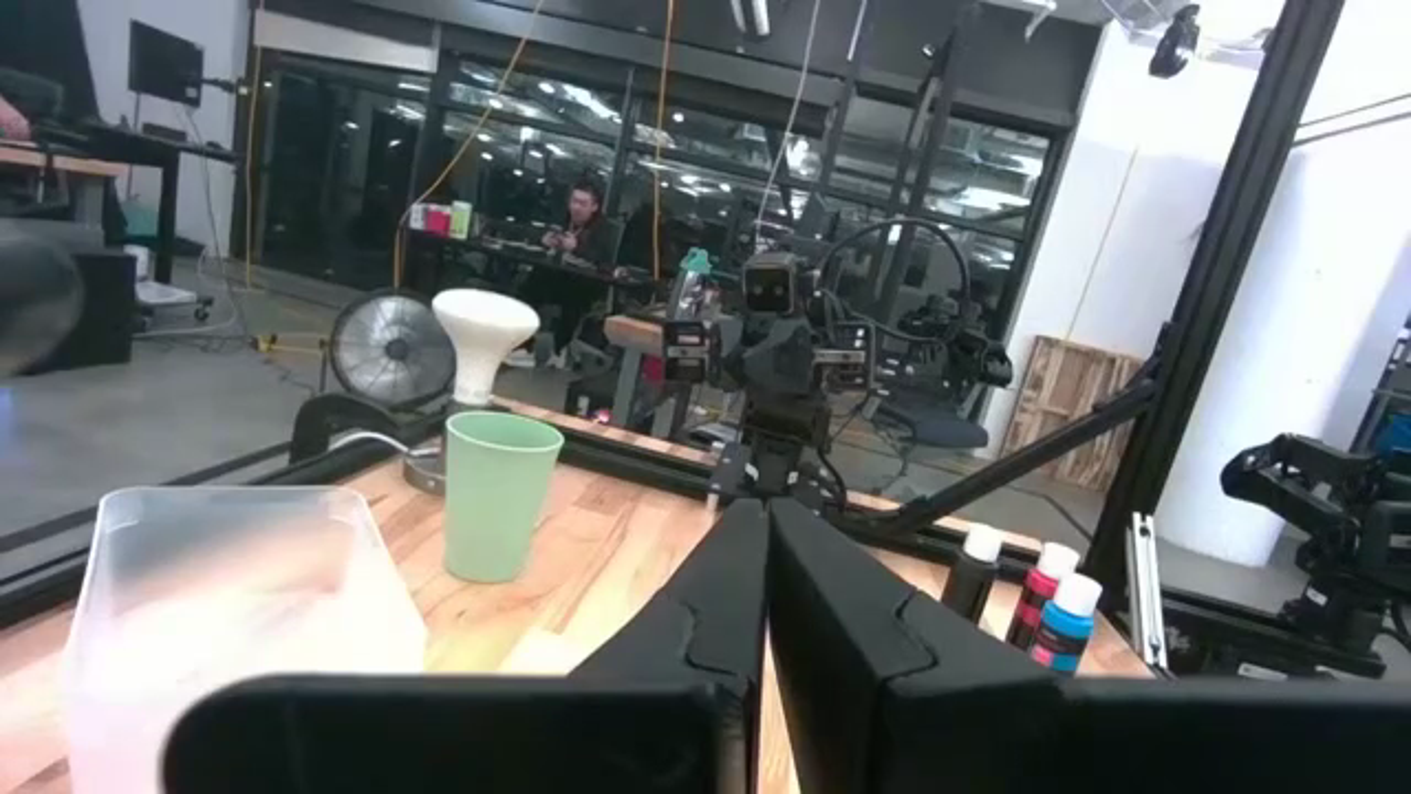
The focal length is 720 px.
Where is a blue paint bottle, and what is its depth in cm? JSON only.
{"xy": [1065, 625], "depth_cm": 50.5}
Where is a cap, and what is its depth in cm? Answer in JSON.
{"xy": [1061, 559], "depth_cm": 56.5}
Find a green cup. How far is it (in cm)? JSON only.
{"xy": [508, 475], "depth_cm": 48.1}
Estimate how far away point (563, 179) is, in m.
4.430
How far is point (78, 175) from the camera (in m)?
3.003
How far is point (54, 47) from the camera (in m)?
3.283
